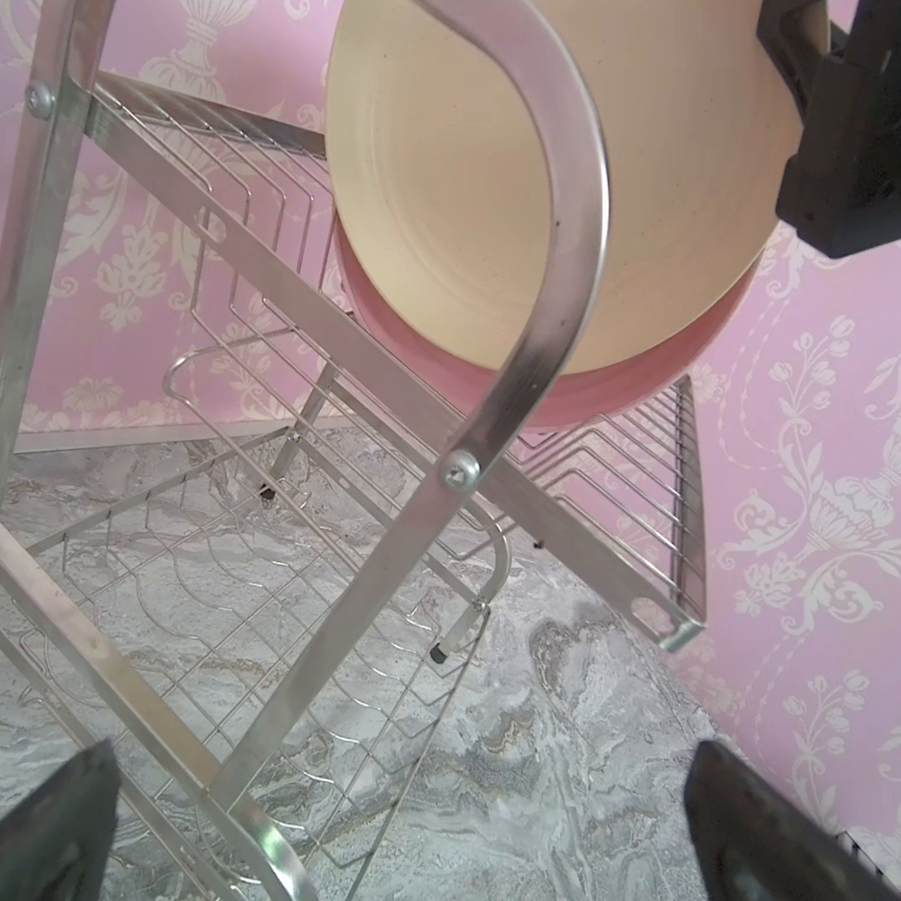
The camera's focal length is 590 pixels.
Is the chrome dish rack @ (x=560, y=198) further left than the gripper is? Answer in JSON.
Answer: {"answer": false}
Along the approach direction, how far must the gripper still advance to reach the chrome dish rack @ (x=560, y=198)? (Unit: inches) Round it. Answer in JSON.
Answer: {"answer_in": 3}
